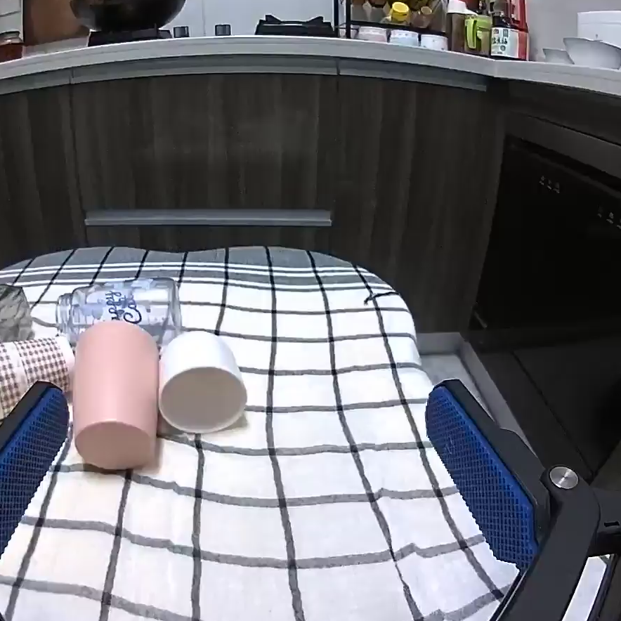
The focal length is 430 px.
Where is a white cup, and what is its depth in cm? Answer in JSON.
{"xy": [202, 383], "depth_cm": 31.1}
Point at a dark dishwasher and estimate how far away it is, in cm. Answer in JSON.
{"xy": [592, 256], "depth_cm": 56.2}
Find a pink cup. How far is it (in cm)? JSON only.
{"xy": [114, 400], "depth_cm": 28.1}
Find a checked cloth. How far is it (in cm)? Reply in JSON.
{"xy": [276, 502], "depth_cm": 26.5}
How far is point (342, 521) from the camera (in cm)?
24.5
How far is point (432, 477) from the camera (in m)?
0.27
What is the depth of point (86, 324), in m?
0.39
